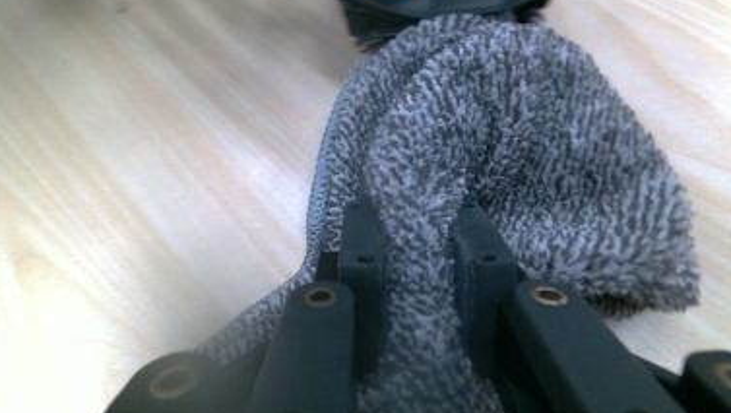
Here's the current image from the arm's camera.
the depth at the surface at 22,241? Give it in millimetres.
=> It's about 137mm away.
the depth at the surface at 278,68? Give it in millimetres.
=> It's about 146mm away.
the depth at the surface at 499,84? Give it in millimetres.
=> It's about 91mm away.
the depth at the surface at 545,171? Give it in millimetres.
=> It's about 94mm away.
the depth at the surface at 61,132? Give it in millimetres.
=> It's about 150mm away.
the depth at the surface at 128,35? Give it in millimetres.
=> It's about 161mm away.
